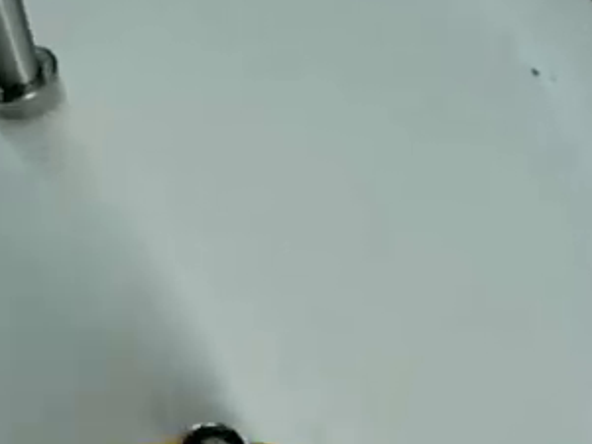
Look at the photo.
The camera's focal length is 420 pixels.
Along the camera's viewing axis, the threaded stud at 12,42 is 124 mm out.
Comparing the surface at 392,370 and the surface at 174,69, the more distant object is the surface at 174,69.
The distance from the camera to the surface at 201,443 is 117 mm.
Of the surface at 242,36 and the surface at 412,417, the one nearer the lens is the surface at 412,417.
